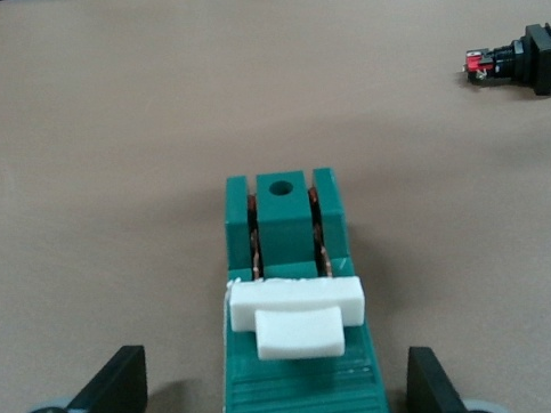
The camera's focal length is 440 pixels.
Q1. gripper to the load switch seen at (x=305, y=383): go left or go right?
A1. right

